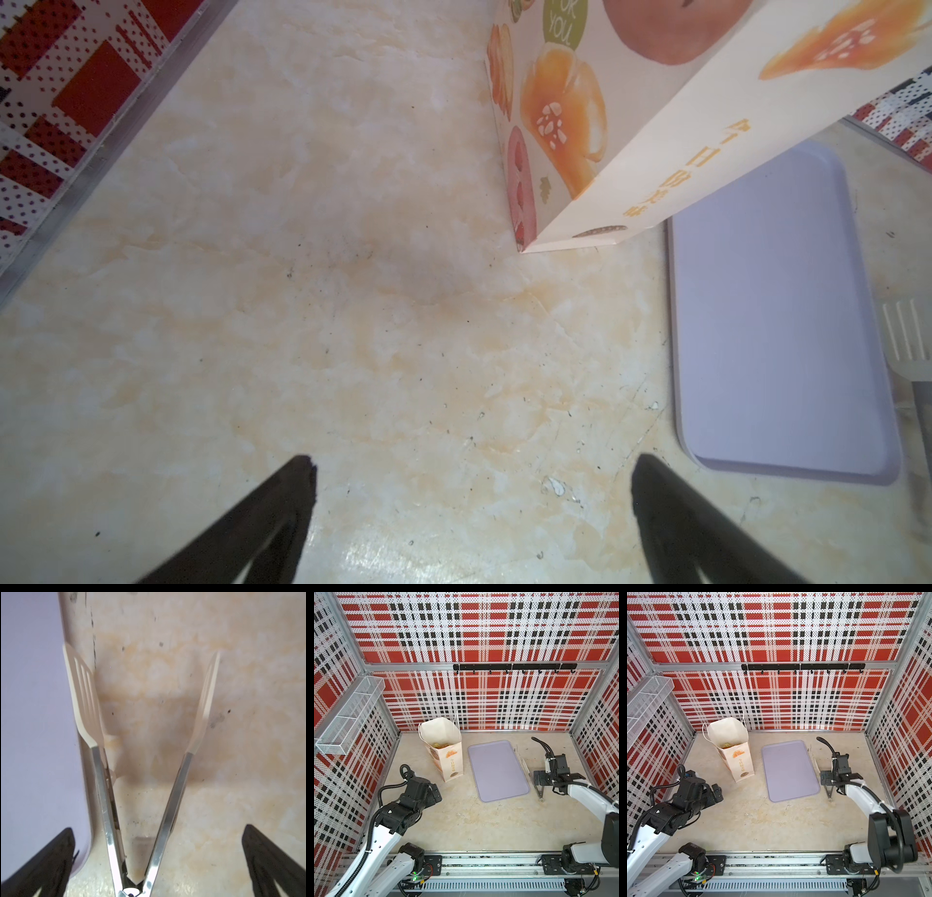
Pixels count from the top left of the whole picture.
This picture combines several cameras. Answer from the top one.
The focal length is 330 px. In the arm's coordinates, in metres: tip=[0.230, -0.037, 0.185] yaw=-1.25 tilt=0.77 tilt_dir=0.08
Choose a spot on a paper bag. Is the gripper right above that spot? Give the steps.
Paper bag: at (630, 126)
Spot straight below the gripper: (419, 421)
Offset right in the picture ≈ 0.087 m
Offset up in the picture ≈ 0.140 m
Picture right, in the arm's axes = (cos(yaw), sin(yaw)) = (cos(-1.25), sin(-1.25)) = (0.315, -0.949)
Picture up, in the arm's axes = (-sin(yaw), cos(yaw)) = (0.949, 0.315)
Move = offset right · picture right + offset up · picture up = 0.087 · (0.315, -0.949) + 0.140 · (0.949, 0.315) = (0.160, -0.038) m
New position = tip + move = (0.230, -0.037) + (0.160, -0.038) = (0.390, -0.075) m
Distance to move = √(0.160² + (-0.038)²) = 0.164 m
Lined up (within 0.02 m)? 0.164 ≥ 0.02, so no
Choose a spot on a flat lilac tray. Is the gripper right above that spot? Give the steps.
Flat lilac tray: at (765, 329)
Spot straight below the gripper: (419, 421)
Offset right in the picture ≈ 0.364 m
Offset up in the picture ≈ 0.077 m
Picture right, in the arm's axes = (cos(yaw), sin(yaw)) = (cos(-1.25), sin(-1.25)) = (0.315, -0.949)
Picture up, in the arm's axes = (-sin(yaw), cos(yaw)) = (0.949, 0.315)
Move = offset right · picture right + offset up · picture up = 0.364 · (0.315, -0.949) + 0.077 · (0.949, 0.315) = (0.188, -0.321) m
New position = tip + move = (0.230, -0.037) + (0.188, -0.321) = (0.418, -0.358) m
Distance to move = √(0.188² + (-0.321)²) = 0.372 m
Lined up (within 0.02 m)? 0.372 ≥ 0.02, so no
